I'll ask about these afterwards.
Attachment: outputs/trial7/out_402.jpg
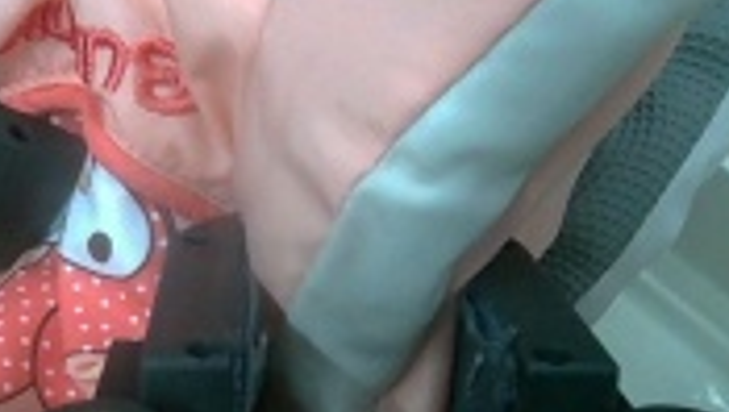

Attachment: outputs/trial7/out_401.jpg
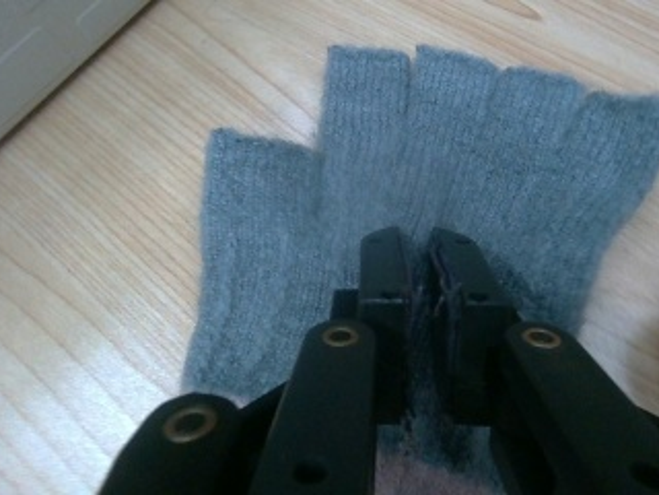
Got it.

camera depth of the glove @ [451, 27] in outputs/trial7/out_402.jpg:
0.075 m
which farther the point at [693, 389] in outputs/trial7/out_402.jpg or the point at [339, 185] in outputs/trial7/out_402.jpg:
the point at [693, 389] in outputs/trial7/out_402.jpg
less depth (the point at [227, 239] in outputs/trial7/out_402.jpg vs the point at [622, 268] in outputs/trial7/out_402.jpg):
the point at [227, 239] in outputs/trial7/out_402.jpg
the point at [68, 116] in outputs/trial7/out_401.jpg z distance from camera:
0.147 m
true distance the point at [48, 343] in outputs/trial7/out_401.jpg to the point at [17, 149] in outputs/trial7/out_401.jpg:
0.062 m
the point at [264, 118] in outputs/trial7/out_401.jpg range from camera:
0.139 m
